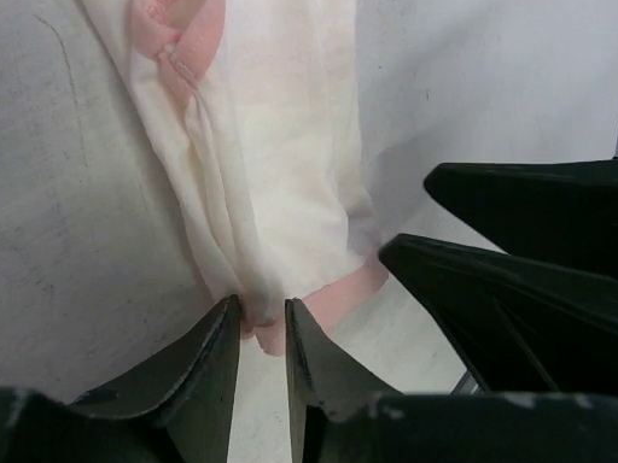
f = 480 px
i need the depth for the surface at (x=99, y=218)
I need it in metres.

0.122

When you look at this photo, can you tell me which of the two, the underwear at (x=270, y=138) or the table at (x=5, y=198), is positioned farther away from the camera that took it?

underwear

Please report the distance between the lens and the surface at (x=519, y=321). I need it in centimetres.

14.1

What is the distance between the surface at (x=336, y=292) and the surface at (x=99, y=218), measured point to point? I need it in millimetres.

87

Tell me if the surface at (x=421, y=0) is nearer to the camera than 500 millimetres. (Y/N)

Y

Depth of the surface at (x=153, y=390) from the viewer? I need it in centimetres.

7.4

